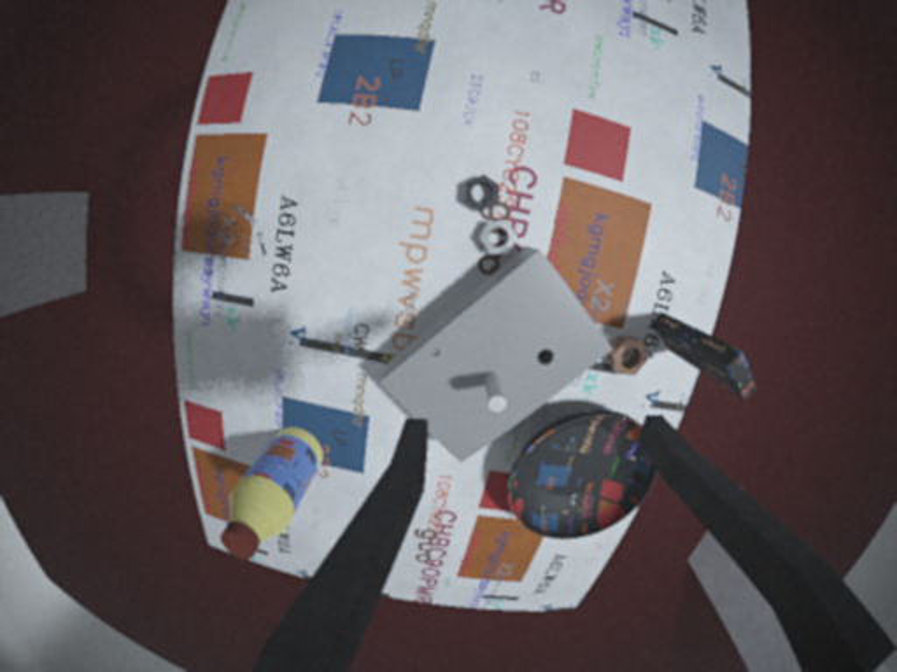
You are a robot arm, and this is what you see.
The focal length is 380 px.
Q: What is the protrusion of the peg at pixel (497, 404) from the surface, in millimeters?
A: 44 mm
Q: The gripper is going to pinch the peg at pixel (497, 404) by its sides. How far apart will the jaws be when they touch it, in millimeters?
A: 11 mm
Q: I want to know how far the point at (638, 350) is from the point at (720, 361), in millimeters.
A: 101 mm
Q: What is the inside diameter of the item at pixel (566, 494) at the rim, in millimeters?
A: 147 mm
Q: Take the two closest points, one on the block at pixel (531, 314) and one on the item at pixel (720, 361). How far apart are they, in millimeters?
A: 59 mm
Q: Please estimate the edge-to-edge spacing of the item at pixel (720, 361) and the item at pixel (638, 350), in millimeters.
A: 20 mm
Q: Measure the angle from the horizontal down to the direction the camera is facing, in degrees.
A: 74°
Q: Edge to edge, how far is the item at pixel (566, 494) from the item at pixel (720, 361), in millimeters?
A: 69 mm
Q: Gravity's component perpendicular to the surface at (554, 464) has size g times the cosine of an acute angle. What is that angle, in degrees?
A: 0°
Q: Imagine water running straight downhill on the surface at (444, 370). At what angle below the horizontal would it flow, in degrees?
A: 0°
